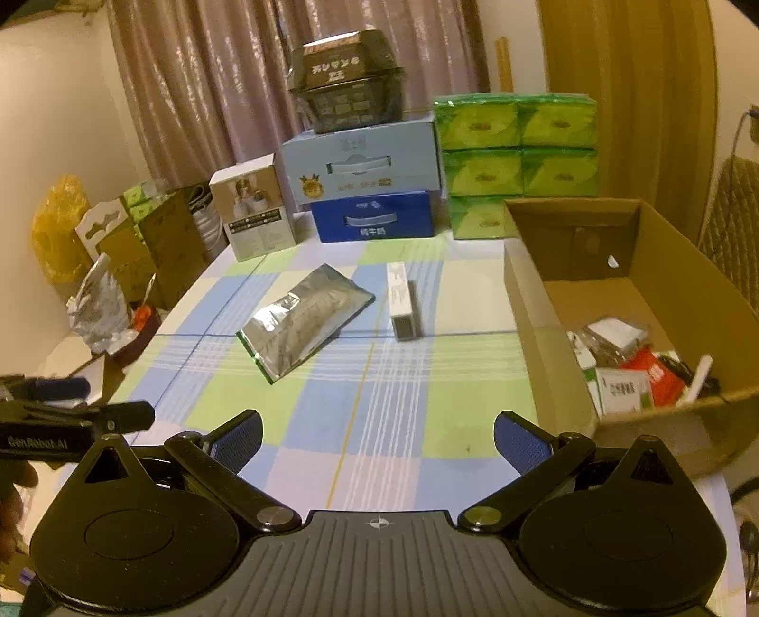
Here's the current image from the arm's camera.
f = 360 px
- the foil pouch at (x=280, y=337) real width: 78mm.
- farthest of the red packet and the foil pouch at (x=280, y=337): The foil pouch.
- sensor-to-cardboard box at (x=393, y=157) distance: 531mm.
